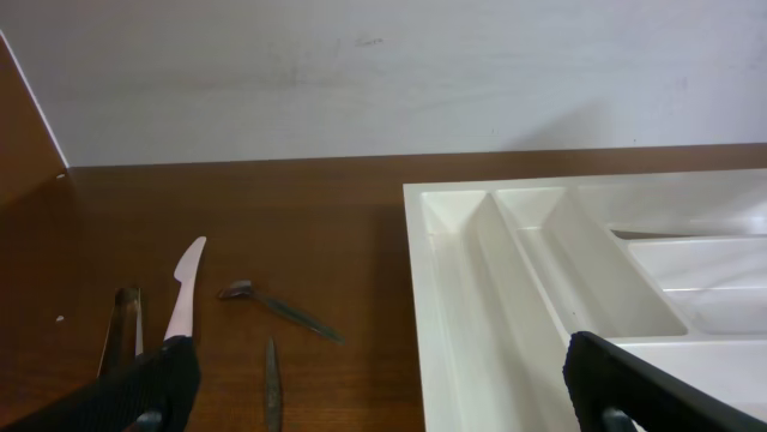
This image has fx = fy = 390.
how far left or right do the fingers have to go to be in line with the shiny metal utensil near <241, 289>
I need it in centimetres. 13.4 centimeters to the left.
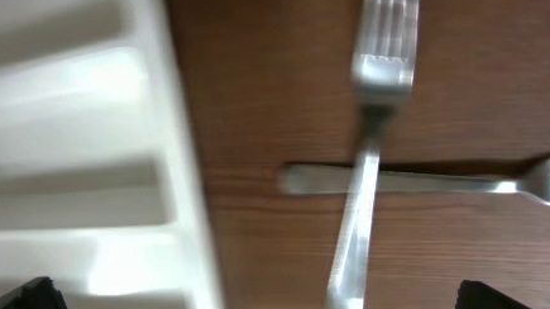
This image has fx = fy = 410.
how far left or right do the fingers have to go to be in line with the shiny metal utensil near <383, 56>
I need it in centimetres. 6.8 centimeters to the right.
